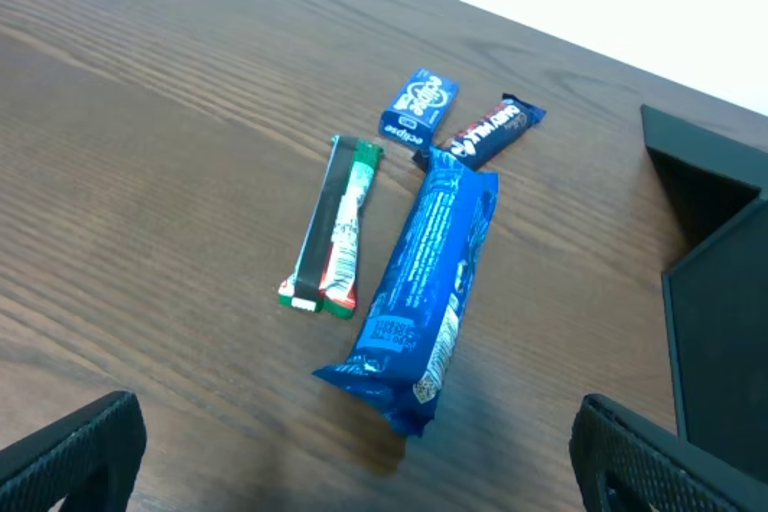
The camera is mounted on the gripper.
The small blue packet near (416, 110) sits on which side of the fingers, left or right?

right

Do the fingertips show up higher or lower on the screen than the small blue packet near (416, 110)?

lower

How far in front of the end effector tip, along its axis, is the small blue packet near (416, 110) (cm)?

28.0

